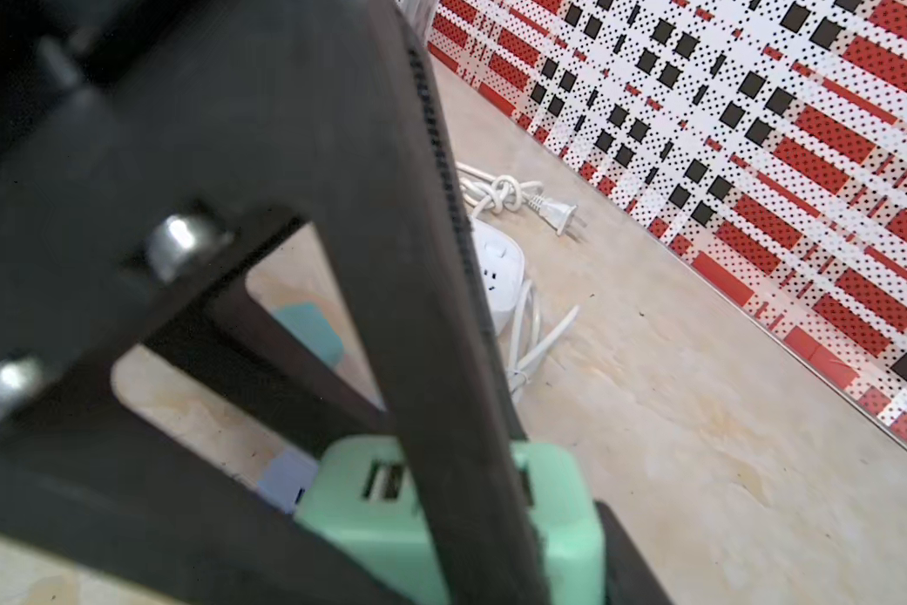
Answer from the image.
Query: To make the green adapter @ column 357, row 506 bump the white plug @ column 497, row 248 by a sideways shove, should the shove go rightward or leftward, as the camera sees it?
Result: Rightward
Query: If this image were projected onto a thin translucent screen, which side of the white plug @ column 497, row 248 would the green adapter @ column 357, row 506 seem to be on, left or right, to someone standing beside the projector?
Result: Left
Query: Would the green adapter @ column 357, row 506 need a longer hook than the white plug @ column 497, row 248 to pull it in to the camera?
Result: No
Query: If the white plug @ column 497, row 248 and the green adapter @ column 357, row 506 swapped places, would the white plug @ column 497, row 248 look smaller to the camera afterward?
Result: No
